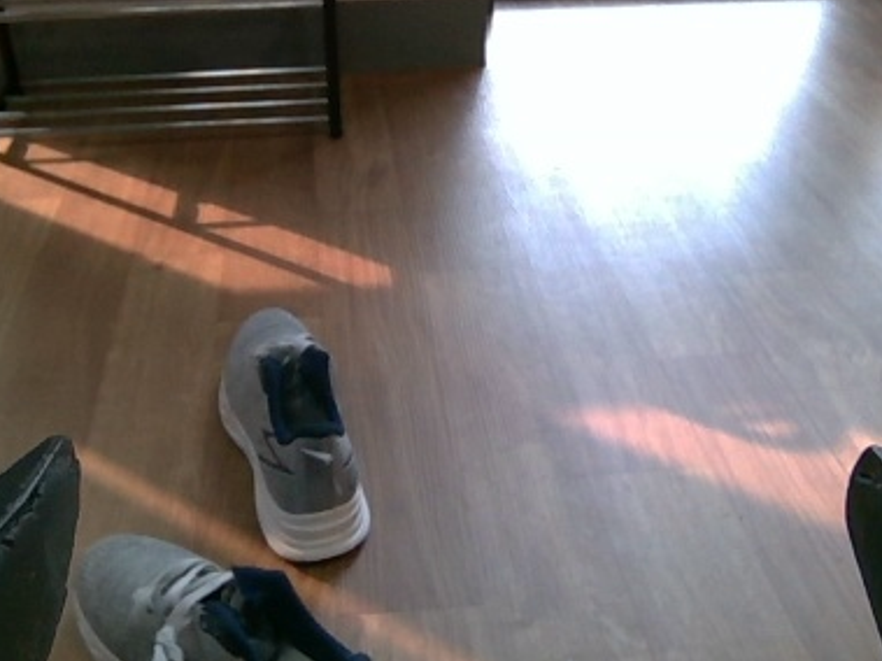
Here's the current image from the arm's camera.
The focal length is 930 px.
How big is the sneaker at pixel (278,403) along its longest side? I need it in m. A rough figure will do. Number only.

0.20

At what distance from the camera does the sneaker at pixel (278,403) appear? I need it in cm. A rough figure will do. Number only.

66

